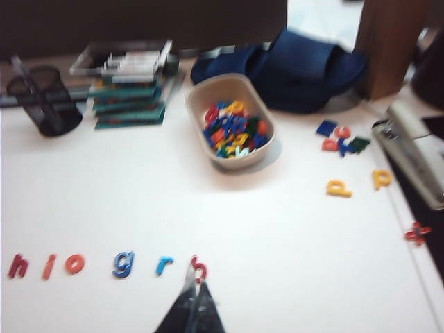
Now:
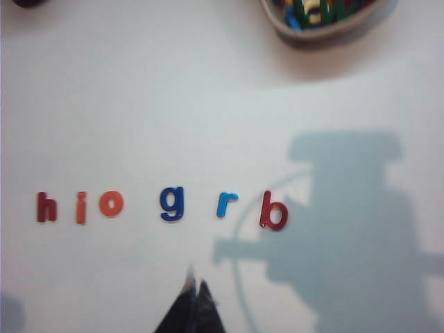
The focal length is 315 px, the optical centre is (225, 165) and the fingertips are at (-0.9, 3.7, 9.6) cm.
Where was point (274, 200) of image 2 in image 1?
[198, 262]
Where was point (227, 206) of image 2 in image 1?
[164, 267]
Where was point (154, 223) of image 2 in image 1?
[107, 279]
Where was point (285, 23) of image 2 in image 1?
[214, 155]
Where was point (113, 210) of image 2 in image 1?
[75, 269]
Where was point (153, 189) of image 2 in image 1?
[109, 253]
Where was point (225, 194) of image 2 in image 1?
[164, 258]
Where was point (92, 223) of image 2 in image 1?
[56, 279]
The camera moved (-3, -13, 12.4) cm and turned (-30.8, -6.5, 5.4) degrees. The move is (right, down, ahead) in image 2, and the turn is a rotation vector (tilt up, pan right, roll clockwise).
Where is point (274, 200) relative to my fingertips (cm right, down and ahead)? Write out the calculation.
In image 1: (198, 262)
Lens distortion: small
Without the rotation = (198, 262) rotated by (30.8, 6.5, -5.4) degrees = (236, 89)
Parallax in y = 89 - 200 = -111 px
Pixels from centre = 89 - 165 = -76 px
Depth = (focal length * move down - pixels from centre * move ahead) / parallax = (315 * (-13) - (-76) * 12.4) / (-111) = (-4095 - (-942.4)) / (-111) = -3152.6 / (-111) = 28.4 cm
Right of the camera = (x - centre x) * depth / focal length = (274 - 225) * 28.4 / 315 = 4.4 cm
Down from the camera = (y - centre y) * depth / focal length = (200 - 165) * 28.4 / 315 = 3.2 cm
From the fingertips = (right, down, depth) - fingertips = (4.4, 3.2, 28.4) - (-0.9, 3.7, 9.6) = (5.3, -0.5, 18.8) cm
Would closing now pinch that exact spot? no
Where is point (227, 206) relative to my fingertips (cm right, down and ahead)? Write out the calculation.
In image 1: (164, 267)
Lens distortion: small
Without the rotation = (164, 267) rotated by (30.8, 6.5, -5.4) degrees = (204, 96)
Parallax in y = 96 - 206 = -110 px
Pixels from centre = 96 - 165 = -69 px
Depth = (focal length * move down - pixels from centre * move ahead) / parallax = (315 * (-13) - (-69) * 12.4) / (-110) = (-4095 - (-855.6)) / (-110) = -3239.4 / (-110) = 29.4 cm
Right of the camera = (x - centre x) * depth / focal length = (227 - 225) * 29.4 / 315 = 0.2 cm
Down from the camera = (y - centre y) * depth / focal length = (206 - 165) * 29.4 / 315 = 3.8 cm
From the fingertips = (right, down, depth) - fingertips = (0.2, 3.8, 29.4) - (-0.9, 3.7, 9.6) = (1.1, 0.1, 19.8) cm
Would closing now pinch that exact spot? no
